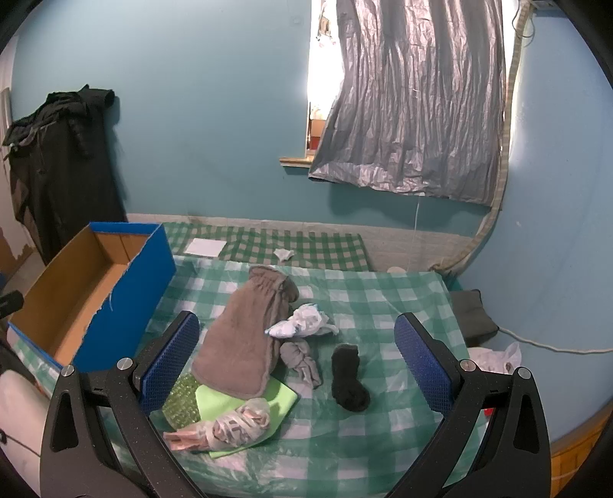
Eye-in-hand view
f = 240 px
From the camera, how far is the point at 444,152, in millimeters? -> 819
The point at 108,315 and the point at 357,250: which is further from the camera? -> point at 357,250
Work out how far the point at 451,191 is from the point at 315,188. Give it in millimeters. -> 650
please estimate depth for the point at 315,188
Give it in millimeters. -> 1050
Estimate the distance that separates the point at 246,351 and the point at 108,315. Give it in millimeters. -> 194
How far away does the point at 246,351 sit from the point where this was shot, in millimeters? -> 275
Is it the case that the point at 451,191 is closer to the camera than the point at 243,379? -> no
